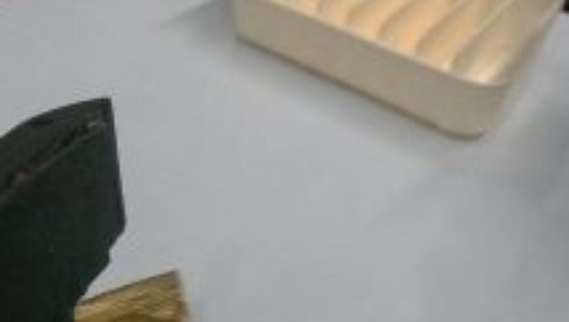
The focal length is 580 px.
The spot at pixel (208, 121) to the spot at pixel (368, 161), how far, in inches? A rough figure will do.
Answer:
4 inches
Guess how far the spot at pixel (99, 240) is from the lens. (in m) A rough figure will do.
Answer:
0.09 metres
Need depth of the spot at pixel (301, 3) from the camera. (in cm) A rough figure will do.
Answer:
40 centimetres
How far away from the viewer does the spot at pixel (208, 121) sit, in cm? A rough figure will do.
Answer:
38 centimetres
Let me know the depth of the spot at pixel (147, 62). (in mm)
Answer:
422 millimetres
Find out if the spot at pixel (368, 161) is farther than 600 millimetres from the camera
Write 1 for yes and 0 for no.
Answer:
0
